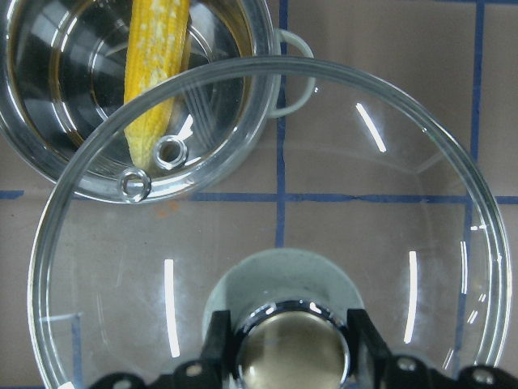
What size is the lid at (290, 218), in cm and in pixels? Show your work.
True size ≈ 23.6 cm
Endpoints: (39, 226), (497, 212)
Size in the image = √((497 - 39)² + (226 - 212)²) = 458 px
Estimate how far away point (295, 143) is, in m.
0.447
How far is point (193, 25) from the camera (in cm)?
37.9
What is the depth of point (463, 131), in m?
0.455
